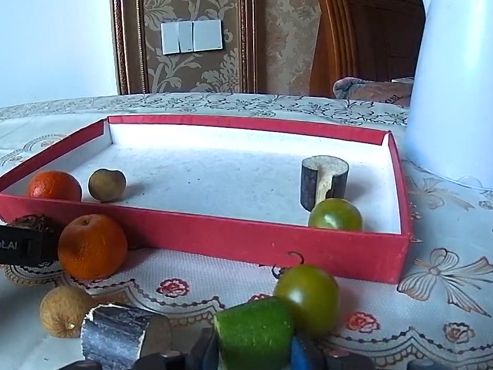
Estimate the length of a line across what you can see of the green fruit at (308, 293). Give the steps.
Actual size ≈ 3.4 cm
Edges: (290, 267), (333, 328)
Size in pixels = √((333 - 290)² + (328 - 267)²) = 75 px
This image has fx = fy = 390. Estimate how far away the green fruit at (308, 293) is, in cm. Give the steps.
Depth = focal length × actual size / size in pixels = 390 × 3.4 / 75 = 17.7 cm
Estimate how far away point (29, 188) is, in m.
0.259
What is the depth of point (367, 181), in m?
0.323
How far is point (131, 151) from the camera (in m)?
0.398
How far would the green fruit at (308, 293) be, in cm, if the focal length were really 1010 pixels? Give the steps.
Depth = focal length × actual size / size in pixels = 1010 × 3.4 / 75 = 45.8 cm
